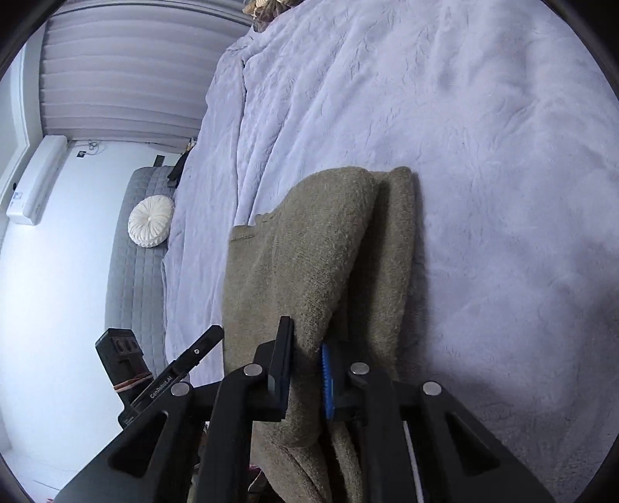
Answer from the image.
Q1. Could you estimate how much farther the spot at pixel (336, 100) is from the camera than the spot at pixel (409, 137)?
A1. ~2.5in.

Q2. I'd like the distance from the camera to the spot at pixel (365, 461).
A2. ~1.7in.

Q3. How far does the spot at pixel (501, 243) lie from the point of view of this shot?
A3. ~3.0in.

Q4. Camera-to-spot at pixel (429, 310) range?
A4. ~4.2in.

